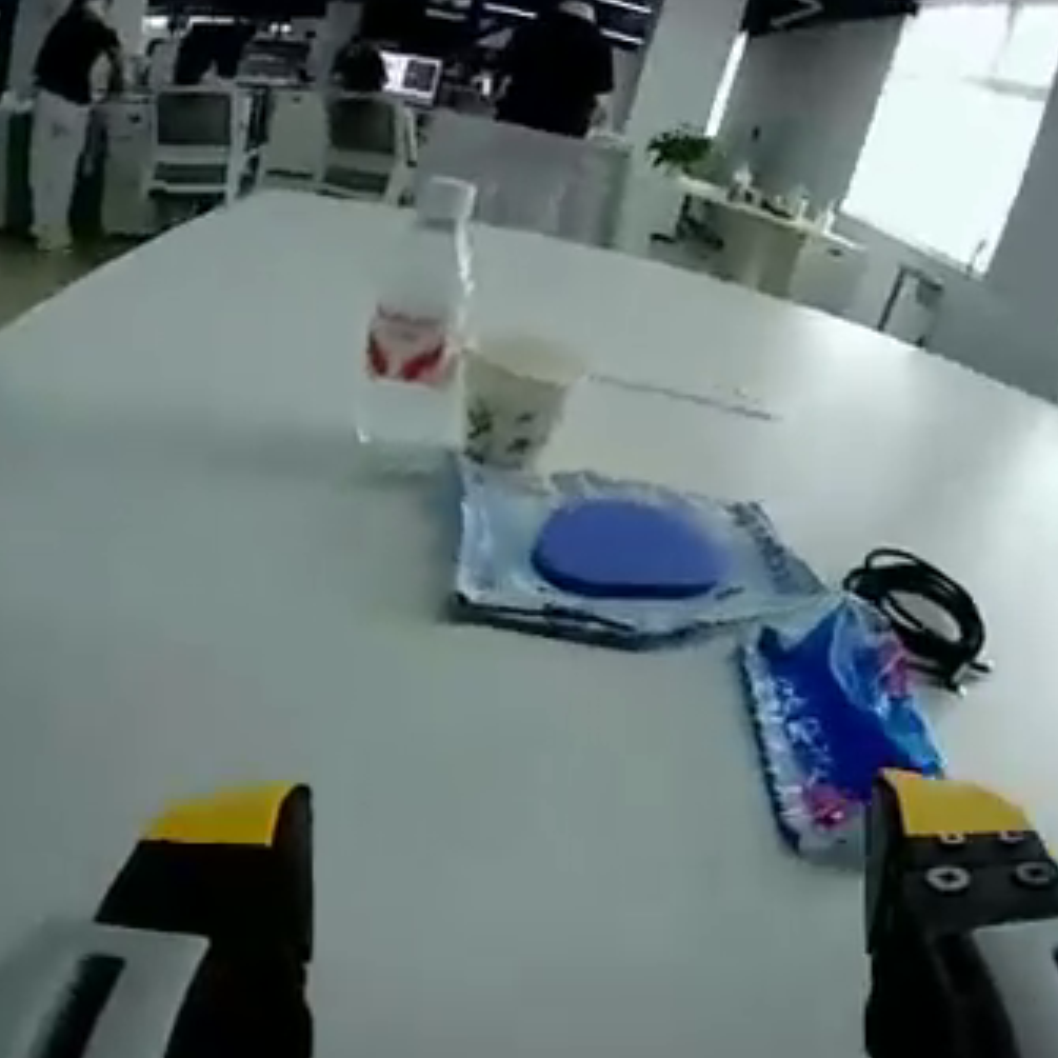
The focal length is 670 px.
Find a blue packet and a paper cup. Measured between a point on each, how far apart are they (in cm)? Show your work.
Blue packet: pixel (825, 677), depth ≈ 31.1 cm
Paper cup: pixel (516, 377), depth ≈ 36.7 cm
Difference across the image ≈ 22.4 cm
Depth difference = 36.7 - 31.1 = 5.6 cm
Total distance = sqrt(difference across the image^2 + depth difference^2) = sqrt(22.4^2 + 5.6^2) = 23.1 cm
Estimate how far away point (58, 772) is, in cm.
17.5
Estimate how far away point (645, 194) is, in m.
3.202
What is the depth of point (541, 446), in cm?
40.4
